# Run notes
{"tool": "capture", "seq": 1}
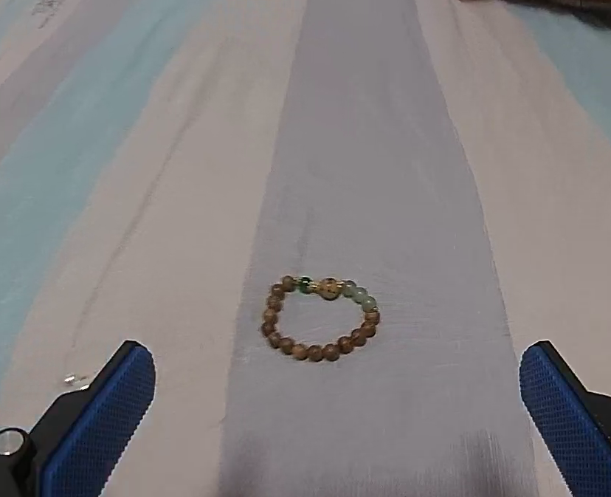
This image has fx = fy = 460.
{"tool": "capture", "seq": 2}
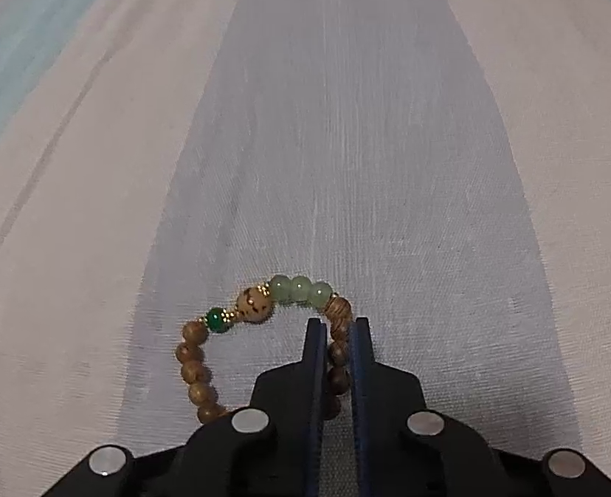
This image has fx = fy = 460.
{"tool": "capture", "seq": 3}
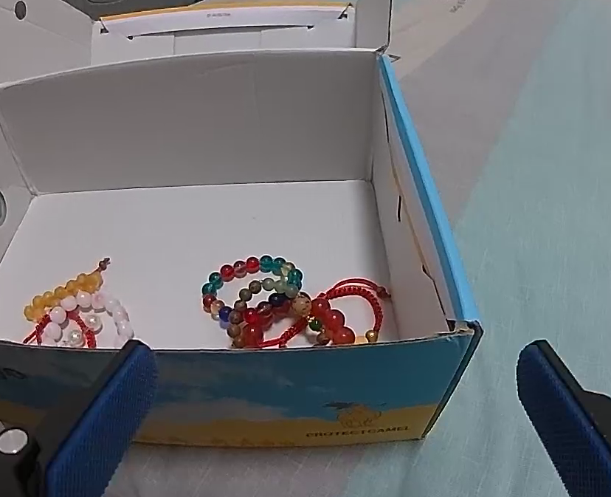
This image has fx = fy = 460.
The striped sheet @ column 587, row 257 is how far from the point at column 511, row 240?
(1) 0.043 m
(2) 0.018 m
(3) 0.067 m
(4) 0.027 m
3
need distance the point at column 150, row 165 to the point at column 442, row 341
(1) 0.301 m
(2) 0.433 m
1
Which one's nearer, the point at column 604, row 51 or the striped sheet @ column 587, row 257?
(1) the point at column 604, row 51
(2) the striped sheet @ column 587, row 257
2
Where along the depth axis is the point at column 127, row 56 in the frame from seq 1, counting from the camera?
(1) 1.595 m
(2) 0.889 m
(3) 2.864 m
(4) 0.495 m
4
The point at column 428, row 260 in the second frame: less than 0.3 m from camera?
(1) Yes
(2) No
1
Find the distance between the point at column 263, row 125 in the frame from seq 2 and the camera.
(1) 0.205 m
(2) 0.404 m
1
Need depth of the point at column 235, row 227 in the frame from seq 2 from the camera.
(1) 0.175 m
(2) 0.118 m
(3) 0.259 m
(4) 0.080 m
1
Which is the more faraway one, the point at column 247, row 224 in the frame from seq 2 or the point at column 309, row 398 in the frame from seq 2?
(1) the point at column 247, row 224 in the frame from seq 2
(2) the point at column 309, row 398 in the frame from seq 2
1
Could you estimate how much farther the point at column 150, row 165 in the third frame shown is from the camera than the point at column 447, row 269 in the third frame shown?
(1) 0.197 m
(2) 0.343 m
1
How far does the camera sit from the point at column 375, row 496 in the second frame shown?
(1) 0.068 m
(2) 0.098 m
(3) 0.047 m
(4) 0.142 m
1
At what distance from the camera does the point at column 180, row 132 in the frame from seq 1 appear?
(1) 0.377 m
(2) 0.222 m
1
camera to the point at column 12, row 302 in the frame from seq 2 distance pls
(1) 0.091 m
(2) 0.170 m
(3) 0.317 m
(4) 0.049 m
2
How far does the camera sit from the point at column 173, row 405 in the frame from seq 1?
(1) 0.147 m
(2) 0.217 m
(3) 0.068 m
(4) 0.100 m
2
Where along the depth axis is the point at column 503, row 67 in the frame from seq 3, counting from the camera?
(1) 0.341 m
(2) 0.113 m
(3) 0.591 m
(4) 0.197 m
3
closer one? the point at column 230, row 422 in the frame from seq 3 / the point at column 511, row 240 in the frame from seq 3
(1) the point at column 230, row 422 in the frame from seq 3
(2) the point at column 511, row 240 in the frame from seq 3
1
